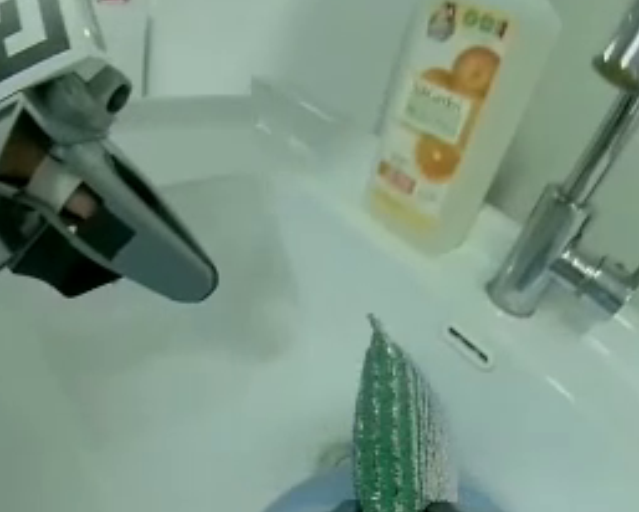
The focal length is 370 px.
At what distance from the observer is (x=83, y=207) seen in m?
0.167

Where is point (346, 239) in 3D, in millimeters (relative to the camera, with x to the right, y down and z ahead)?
(25, -16, 358)

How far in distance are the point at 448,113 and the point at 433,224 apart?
89mm

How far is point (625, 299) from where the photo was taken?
21.0 centimetres

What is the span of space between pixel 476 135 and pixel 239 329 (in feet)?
0.946

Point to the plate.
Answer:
[299,498]

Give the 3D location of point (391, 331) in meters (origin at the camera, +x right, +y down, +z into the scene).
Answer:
(0.063, 0.067, 0.326)

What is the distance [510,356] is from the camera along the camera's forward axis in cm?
24.7

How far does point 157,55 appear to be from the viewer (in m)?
0.928

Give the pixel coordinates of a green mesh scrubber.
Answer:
[391, 428]

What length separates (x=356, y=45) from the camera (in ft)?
1.468

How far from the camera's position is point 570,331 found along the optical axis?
10.38 inches

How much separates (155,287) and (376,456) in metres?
0.145

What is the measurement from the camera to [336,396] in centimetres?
34.6

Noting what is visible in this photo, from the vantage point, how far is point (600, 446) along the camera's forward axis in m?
0.194

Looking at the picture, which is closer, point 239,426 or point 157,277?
point 157,277

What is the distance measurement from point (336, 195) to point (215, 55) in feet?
1.679

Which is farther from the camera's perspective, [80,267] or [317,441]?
[317,441]

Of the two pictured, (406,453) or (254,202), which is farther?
(254,202)
